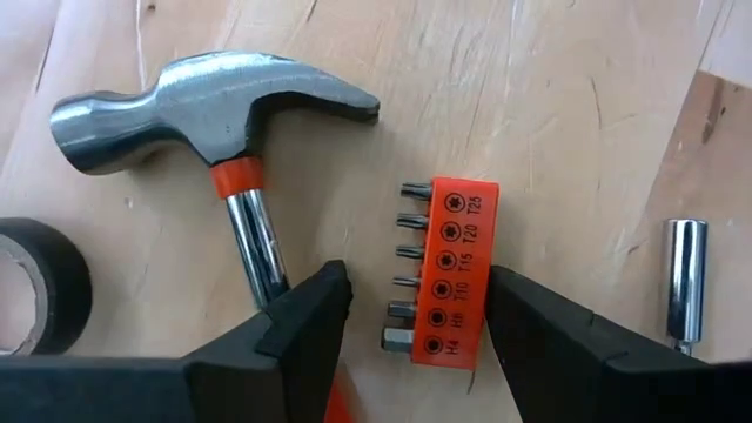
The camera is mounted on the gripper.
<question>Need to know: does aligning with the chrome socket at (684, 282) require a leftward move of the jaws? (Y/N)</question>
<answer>N</answer>
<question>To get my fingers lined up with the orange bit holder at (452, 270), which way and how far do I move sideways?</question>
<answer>8 mm to the right, more or less.</answer>
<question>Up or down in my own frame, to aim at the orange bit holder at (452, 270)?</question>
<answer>That's a move up.</answer>
